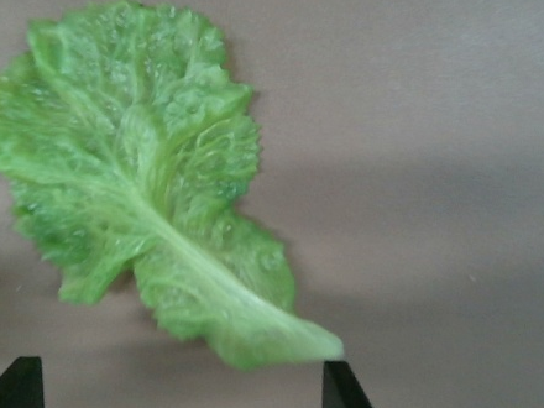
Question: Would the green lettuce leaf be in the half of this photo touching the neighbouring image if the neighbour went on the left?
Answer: yes

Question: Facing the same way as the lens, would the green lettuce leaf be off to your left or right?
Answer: left

